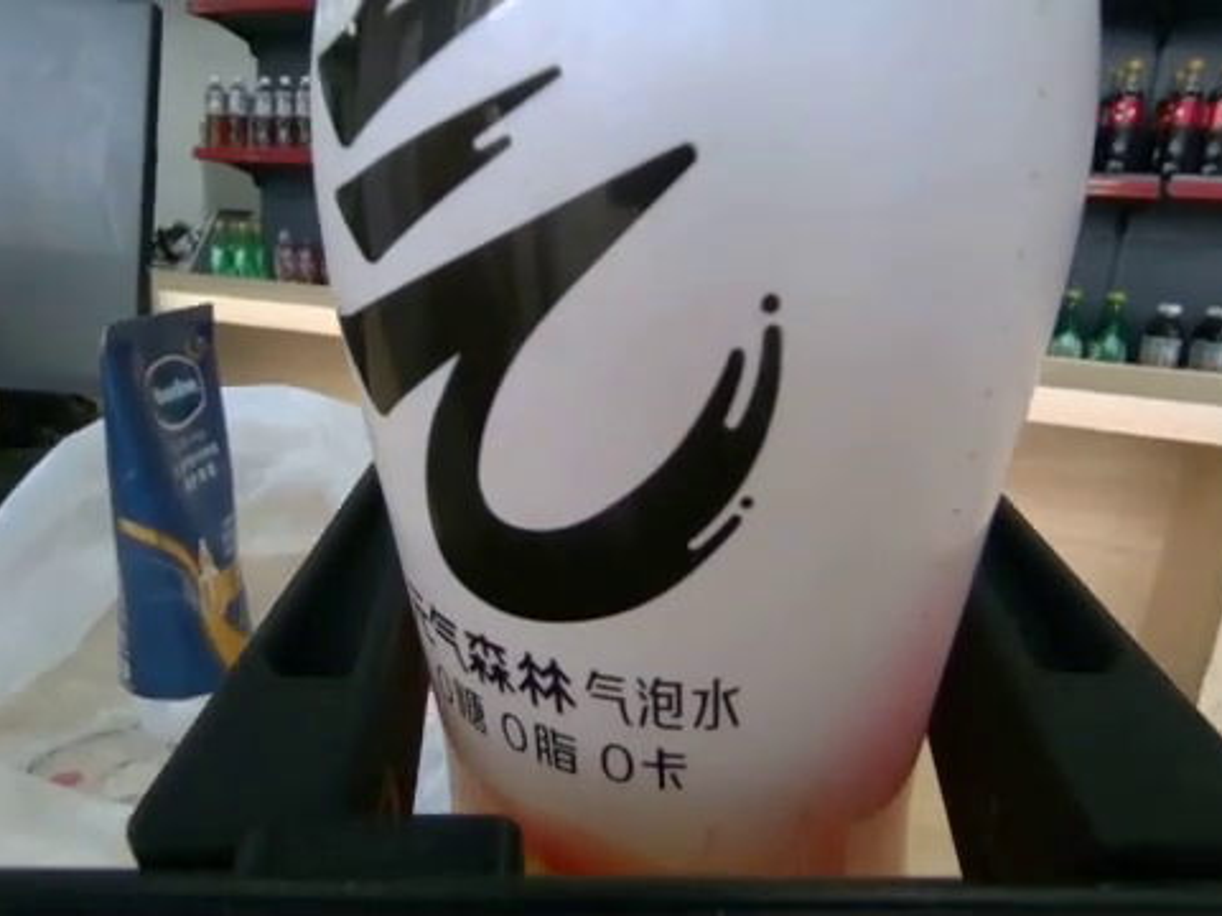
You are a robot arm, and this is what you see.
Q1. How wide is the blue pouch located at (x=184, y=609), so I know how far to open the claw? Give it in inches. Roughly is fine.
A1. I'd estimate 2 in.

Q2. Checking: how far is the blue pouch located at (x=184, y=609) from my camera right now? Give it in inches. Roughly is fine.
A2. Its depth is about 14 in.

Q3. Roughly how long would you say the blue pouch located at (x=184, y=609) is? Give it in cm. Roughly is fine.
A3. Around 17 cm long.

